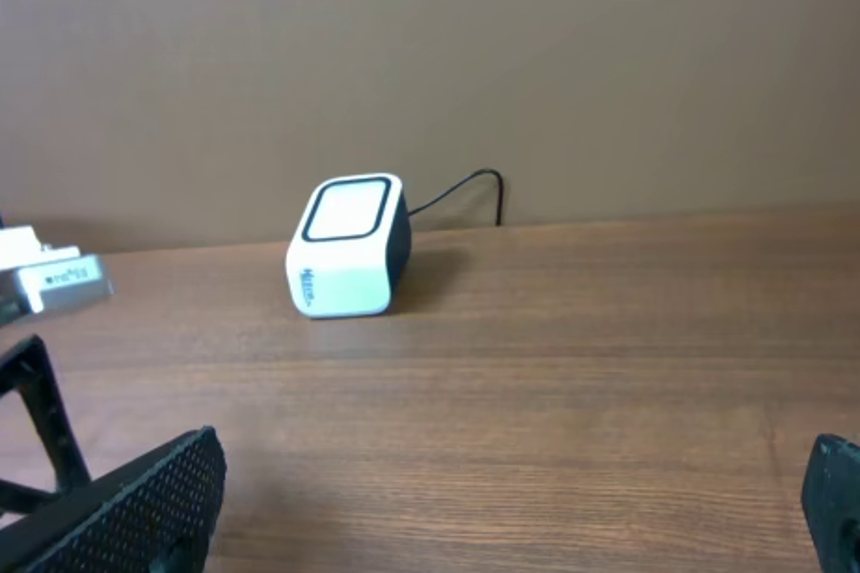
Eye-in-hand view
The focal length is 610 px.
the white barcode scanner distance (gripper tips) = 17.0 inches.
